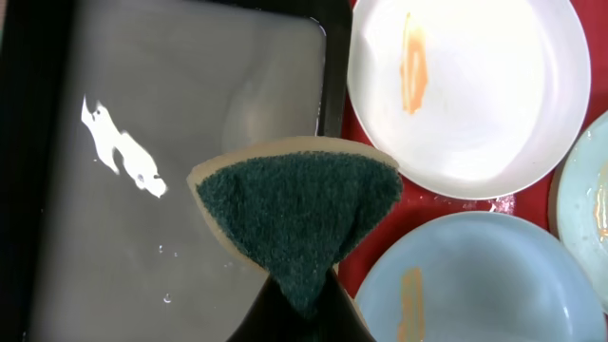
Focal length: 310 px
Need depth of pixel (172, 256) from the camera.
About 0.205 metres from the camera.

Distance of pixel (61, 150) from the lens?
Close to 0.198 metres.

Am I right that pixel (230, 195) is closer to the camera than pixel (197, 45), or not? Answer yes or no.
yes

